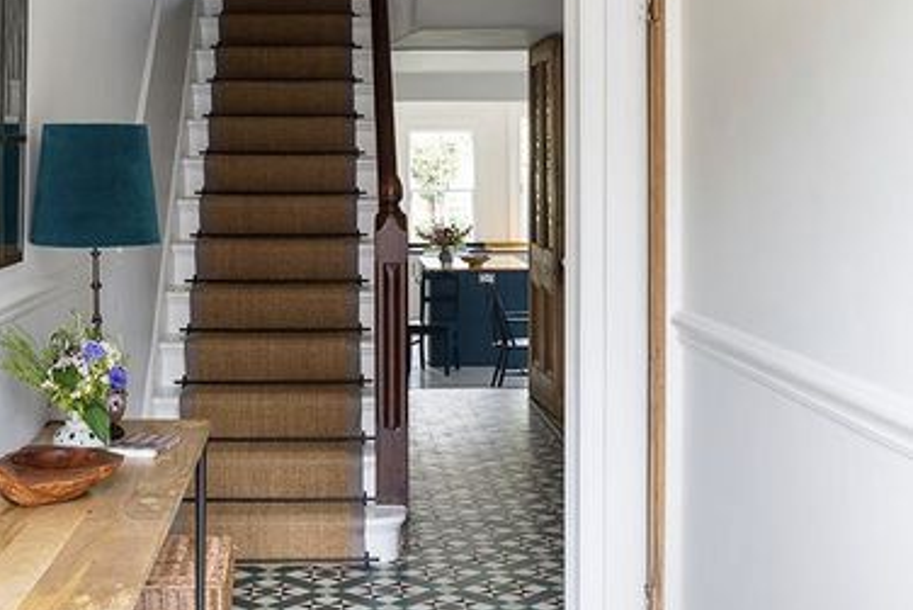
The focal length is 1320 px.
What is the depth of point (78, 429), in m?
2.996
